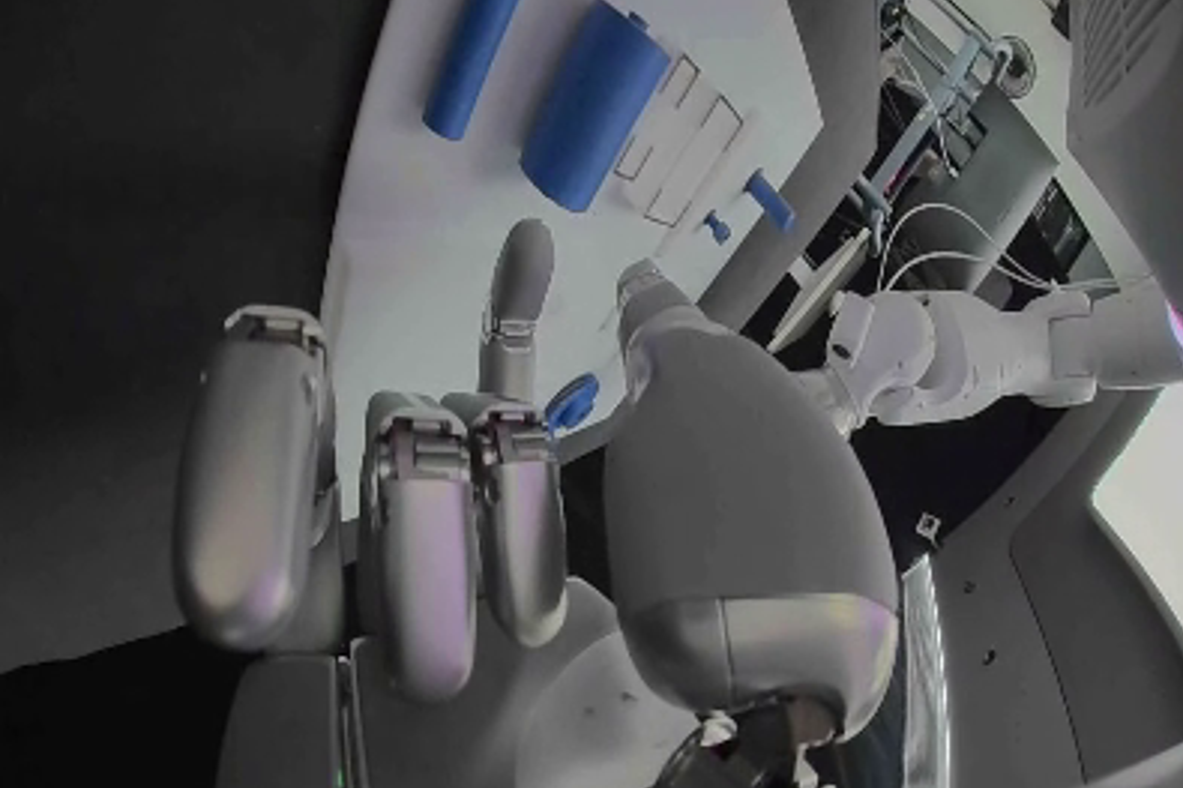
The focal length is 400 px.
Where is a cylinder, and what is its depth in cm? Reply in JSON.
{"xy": [591, 103], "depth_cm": 12.6}
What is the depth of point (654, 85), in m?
0.13
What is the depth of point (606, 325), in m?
0.32
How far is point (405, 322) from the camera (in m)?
0.18
